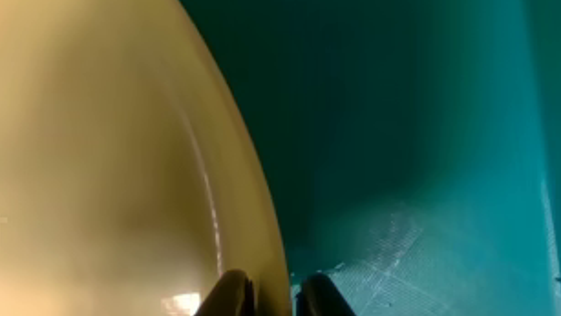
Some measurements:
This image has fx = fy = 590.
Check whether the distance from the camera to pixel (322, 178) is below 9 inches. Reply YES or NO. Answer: YES
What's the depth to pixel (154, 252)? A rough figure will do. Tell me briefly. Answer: It's about 4 inches away.
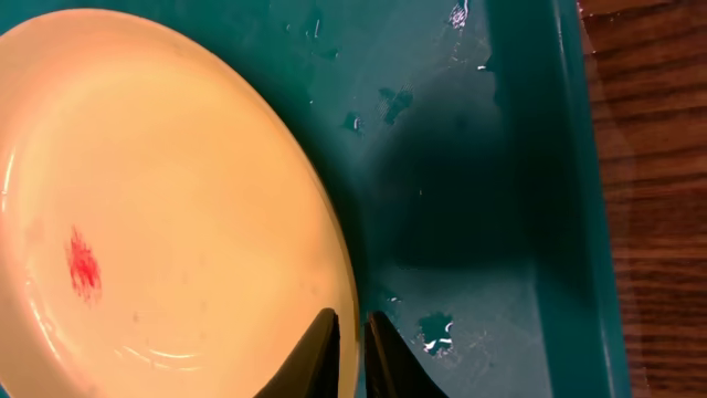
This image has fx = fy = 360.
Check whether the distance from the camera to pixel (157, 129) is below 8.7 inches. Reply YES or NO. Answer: YES
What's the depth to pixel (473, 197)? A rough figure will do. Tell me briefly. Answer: It's about 4 inches away.
